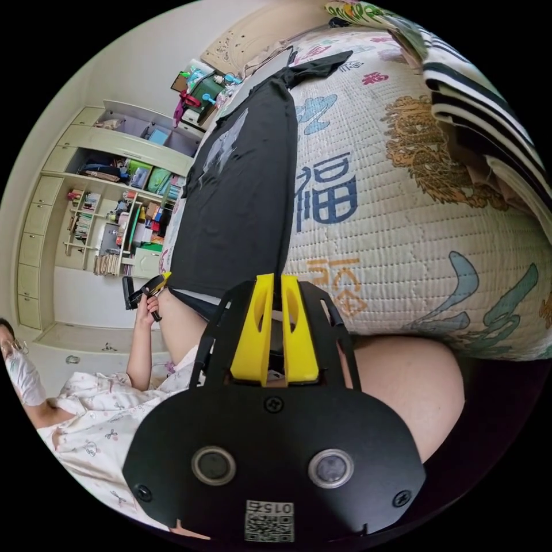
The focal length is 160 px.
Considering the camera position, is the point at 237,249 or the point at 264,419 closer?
the point at 264,419

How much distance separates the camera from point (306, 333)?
76 mm

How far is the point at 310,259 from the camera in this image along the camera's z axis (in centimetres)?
19.7

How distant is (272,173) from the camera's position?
237 millimetres

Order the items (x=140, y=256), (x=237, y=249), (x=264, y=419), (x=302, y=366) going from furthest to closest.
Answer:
(x=140, y=256)
(x=237, y=249)
(x=302, y=366)
(x=264, y=419)

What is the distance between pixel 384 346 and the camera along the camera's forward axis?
0.167m

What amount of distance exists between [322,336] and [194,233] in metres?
0.467

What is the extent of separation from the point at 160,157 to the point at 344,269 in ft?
10.708

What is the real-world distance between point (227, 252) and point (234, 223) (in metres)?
0.055

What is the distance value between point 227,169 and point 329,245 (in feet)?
1.115

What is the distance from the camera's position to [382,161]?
133 mm

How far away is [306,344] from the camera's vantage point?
70 millimetres

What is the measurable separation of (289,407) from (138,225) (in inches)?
125.20

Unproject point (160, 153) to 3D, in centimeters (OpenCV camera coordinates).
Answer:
(-192.0, -209.1, 178.5)

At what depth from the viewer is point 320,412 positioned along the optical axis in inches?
1.63

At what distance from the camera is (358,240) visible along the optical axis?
0.156 meters

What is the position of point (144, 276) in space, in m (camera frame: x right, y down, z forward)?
(-2.048, -0.062, 2.054)

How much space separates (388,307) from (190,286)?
43.1 cm

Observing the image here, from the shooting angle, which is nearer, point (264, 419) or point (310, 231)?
point (264, 419)

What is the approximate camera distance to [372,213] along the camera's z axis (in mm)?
143

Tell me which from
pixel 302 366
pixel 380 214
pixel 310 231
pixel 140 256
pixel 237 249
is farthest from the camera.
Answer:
pixel 140 256

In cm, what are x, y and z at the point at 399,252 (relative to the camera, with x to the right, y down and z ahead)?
(11.6, -2.6, 12.6)

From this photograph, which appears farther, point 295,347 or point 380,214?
point 380,214
